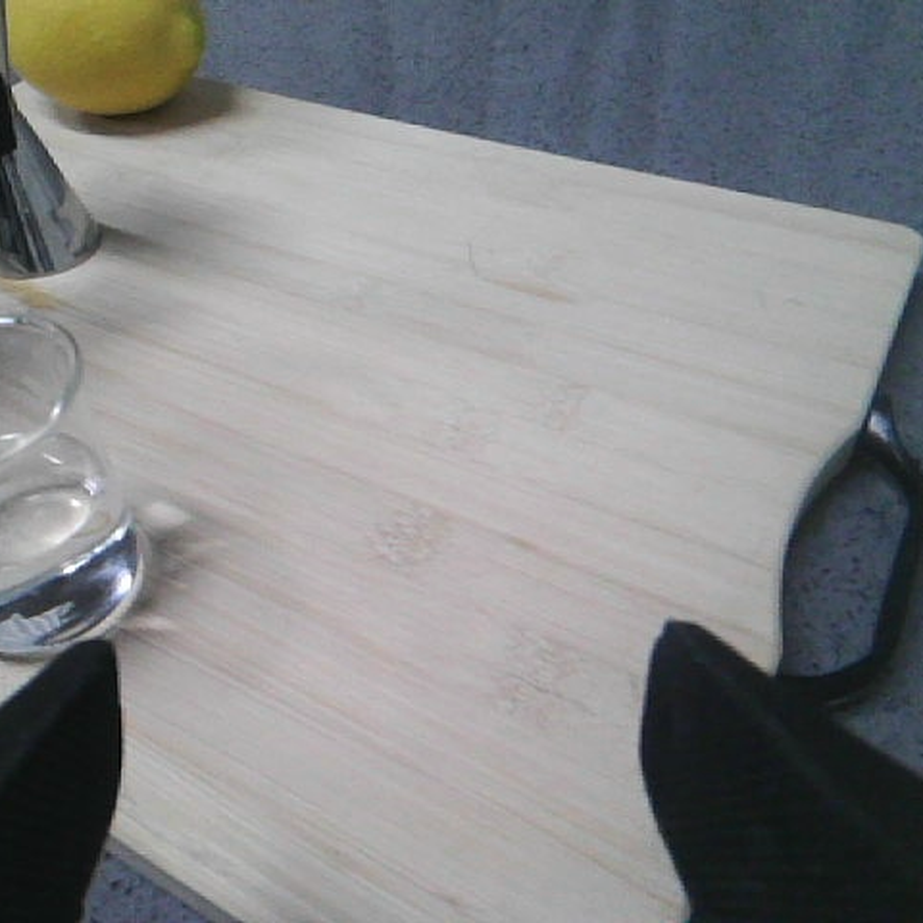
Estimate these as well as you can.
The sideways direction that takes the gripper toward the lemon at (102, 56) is left.
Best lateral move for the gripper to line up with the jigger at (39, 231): left.
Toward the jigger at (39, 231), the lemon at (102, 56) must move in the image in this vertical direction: down.
